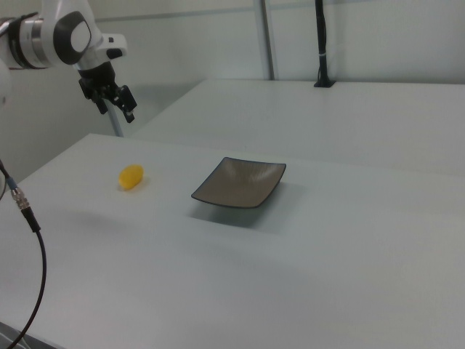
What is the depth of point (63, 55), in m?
0.85
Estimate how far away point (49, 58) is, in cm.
84.9
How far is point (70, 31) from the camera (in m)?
0.84
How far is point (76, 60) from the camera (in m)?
0.88
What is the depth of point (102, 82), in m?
1.01
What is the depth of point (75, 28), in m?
0.85
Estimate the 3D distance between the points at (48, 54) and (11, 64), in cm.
8.7
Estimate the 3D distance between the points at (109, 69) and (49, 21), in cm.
19.7
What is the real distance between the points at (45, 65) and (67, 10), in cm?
11.4
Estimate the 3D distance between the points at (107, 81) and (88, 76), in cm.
4.3
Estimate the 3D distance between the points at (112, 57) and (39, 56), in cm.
17.3
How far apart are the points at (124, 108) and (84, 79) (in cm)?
11.2
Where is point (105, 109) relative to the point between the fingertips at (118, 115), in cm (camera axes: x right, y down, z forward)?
-3.7, -1.9, 1.7
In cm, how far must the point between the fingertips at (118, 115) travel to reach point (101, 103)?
5.3
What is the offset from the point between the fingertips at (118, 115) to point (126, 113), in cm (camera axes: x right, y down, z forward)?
3.2, 0.1, -4.7
